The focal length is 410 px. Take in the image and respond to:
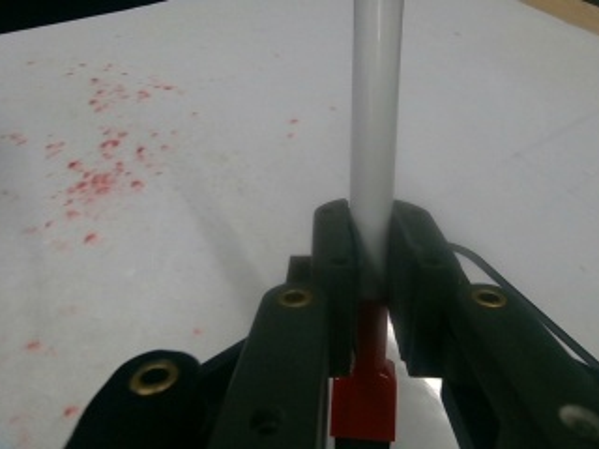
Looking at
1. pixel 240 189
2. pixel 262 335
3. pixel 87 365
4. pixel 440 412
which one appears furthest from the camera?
pixel 240 189

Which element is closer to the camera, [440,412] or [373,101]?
[373,101]

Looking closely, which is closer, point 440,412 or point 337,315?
point 337,315

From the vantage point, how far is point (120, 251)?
164 mm

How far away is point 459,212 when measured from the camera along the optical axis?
16.7 cm

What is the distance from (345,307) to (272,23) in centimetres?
26.7

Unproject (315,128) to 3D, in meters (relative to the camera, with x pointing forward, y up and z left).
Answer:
(0.209, 0.050, -0.009)

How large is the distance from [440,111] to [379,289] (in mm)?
153

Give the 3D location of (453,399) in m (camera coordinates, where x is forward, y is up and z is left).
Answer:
(0.071, -0.032, -0.028)

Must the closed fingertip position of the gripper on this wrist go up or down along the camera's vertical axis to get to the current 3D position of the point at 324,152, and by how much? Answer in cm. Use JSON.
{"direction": "up", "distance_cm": 4.3}

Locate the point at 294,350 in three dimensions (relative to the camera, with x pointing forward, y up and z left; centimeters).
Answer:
(6.1, -1.9, 0.1)

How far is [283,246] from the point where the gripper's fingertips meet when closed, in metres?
0.06

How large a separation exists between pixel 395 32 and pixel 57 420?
139 mm

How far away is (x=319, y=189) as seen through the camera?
18.0cm

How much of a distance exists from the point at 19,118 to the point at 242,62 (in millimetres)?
124

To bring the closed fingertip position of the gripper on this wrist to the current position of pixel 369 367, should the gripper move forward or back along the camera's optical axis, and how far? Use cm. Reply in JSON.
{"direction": "back", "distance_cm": 1.9}

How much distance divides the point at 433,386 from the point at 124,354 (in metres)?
0.10

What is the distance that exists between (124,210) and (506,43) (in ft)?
0.84

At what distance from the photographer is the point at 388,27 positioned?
79mm

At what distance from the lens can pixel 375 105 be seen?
84 mm

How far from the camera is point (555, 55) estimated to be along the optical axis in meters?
0.25

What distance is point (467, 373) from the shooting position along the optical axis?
66mm

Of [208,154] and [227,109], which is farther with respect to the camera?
[227,109]

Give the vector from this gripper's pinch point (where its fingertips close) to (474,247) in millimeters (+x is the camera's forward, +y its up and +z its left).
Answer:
(43, -1, -50)

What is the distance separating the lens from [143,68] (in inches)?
10.08

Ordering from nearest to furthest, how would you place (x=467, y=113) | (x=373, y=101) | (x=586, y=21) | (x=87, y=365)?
1. (x=373, y=101)
2. (x=87, y=365)
3. (x=467, y=113)
4. (x=586, y=21)

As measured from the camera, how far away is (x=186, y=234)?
16.7 centimetres
